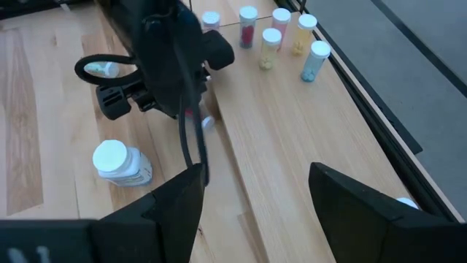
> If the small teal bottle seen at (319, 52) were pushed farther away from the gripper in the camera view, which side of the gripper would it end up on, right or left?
Right
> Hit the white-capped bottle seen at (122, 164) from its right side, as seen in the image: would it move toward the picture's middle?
No
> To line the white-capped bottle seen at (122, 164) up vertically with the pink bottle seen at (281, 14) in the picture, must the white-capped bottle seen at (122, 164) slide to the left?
No
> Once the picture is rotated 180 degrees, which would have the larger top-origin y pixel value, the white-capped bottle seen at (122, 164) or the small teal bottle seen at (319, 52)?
The small teal bottle
